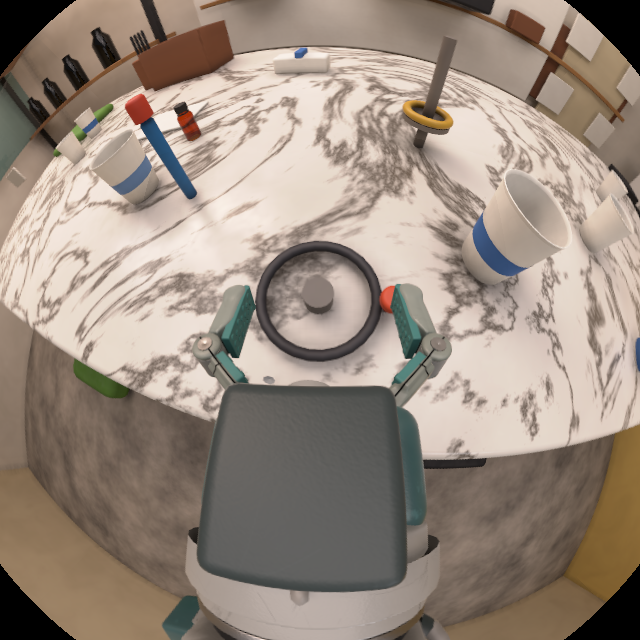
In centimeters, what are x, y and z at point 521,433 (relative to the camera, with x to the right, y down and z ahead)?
(21.3, 12.0, 17.3)

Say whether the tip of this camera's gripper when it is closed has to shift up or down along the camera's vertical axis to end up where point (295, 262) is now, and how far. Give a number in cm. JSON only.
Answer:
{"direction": "up", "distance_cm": 4.2}

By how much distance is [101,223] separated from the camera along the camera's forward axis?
0.262m

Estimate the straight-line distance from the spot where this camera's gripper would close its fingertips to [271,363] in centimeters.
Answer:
10.5

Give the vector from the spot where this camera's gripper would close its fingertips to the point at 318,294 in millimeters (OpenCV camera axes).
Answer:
(-2, -8, 74)

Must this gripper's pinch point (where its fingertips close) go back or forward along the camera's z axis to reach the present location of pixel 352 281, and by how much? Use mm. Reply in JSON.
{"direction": "forward", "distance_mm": 99}

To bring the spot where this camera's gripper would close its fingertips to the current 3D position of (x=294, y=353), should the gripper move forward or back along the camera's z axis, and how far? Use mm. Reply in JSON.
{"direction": "forward", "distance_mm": 69}

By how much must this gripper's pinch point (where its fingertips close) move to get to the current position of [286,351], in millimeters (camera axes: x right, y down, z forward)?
(-28, 38, 70)

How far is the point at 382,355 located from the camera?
0.659 feet

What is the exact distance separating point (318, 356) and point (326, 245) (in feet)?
0.324

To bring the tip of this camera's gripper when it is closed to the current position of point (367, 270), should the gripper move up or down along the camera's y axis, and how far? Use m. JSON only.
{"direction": "up", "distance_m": 0.030}

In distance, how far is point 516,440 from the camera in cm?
17.2

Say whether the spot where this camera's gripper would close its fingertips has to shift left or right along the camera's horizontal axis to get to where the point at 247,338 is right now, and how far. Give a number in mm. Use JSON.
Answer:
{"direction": "left", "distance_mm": 65}

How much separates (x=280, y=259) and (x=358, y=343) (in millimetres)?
100

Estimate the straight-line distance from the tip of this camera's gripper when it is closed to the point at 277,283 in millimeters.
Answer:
110

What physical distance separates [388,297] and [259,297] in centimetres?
10.5

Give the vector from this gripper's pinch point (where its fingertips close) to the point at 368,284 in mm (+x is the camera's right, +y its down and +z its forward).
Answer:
(43, -20, 98)

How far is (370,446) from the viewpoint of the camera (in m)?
0.033

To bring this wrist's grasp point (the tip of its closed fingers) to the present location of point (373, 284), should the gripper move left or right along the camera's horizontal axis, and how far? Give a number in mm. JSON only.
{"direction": "right", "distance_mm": 44}

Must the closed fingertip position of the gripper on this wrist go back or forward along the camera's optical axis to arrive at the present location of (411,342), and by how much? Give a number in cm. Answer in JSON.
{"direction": "back", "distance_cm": 2.8}
